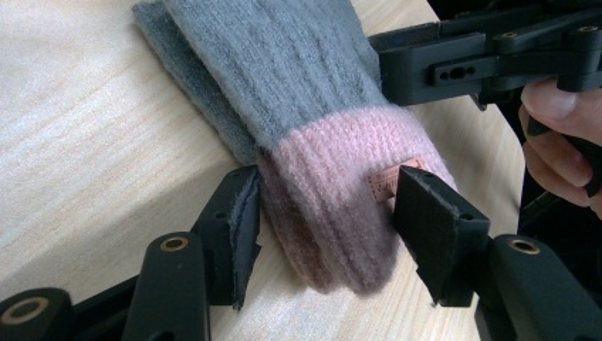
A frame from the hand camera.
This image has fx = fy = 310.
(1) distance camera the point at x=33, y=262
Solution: Its depth is about 7.4 cm.
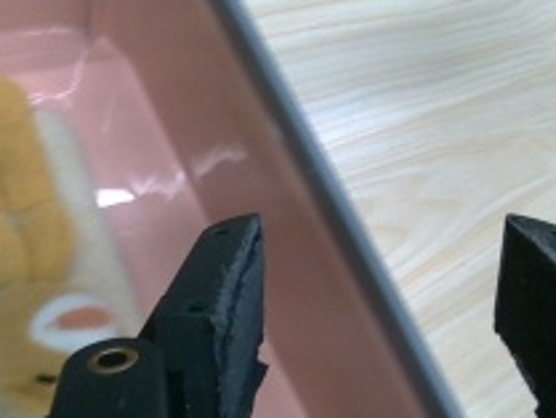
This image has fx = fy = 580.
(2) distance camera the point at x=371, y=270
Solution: Its depth is about 16.6 cm.
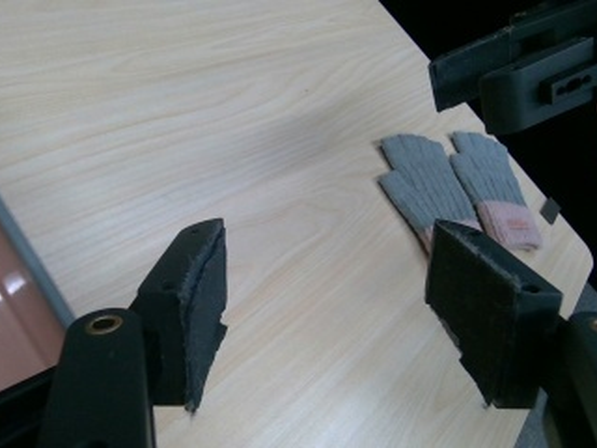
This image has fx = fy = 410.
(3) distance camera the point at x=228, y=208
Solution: Its depth is about 29.8 cm.
